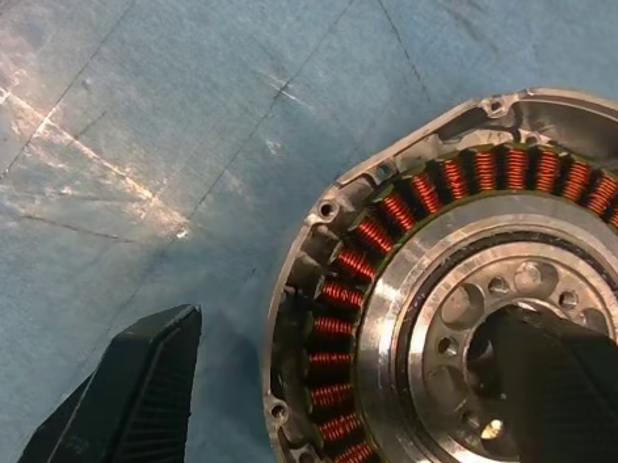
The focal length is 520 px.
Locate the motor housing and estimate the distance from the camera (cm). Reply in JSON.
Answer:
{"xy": [487, 328], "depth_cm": 9.8}

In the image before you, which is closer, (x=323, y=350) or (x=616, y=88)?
(x=323, y=350)

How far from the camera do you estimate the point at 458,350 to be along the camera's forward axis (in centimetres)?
9.7

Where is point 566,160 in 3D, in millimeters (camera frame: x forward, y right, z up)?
(101, 49, 13)

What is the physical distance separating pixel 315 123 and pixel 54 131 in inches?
2.36

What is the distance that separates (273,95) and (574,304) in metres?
0.08

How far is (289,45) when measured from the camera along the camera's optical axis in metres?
0.12

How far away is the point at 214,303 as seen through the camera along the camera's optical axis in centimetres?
12.0

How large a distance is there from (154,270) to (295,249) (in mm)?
38

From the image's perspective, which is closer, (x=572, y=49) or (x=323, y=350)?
(x=323, y=350)

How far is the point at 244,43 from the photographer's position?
0.402 ft

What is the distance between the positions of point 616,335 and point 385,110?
70 millimetres

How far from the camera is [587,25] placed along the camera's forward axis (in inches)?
5.44

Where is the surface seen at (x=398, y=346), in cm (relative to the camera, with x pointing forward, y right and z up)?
(9.7, 1.7, -2.2)

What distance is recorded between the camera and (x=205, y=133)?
121 mm

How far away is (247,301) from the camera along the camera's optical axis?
0.398 feet

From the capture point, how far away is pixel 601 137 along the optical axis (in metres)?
0.11
